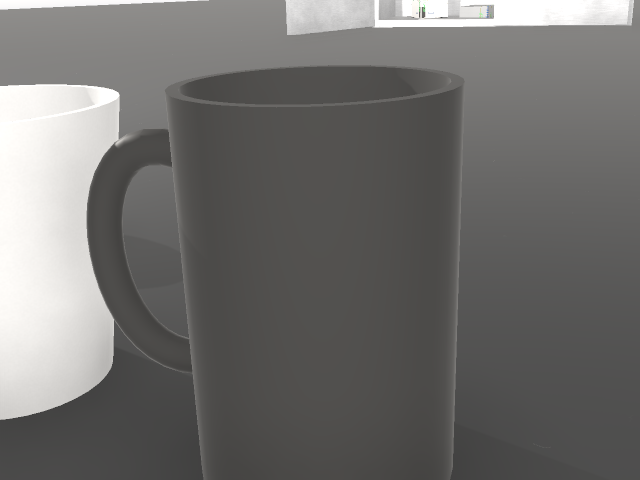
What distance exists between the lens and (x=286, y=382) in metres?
0.17

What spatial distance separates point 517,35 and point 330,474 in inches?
57.64

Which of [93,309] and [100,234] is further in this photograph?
[93,309]

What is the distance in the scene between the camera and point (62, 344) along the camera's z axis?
23.4 centimetres

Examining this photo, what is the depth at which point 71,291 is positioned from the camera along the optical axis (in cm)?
23.0

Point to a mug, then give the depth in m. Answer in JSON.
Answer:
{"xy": [305, 266], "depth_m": 0.156}

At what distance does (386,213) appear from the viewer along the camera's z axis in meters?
0.16

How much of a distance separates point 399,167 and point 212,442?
0.08 meters

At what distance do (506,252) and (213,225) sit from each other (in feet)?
0.74

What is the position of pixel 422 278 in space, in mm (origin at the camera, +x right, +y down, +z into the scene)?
(23, 8, 166)

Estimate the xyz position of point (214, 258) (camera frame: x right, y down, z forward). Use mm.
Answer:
(-23, 4, 165)

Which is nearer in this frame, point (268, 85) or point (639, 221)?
point (268, 85)

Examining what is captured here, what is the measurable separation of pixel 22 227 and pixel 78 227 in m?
0.02

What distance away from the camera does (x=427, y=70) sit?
19.2cm

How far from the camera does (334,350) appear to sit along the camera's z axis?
163mm

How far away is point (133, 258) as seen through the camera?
1.206 ft

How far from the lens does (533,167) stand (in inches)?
20.07

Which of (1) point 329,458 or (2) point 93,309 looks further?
(2) point 93,309
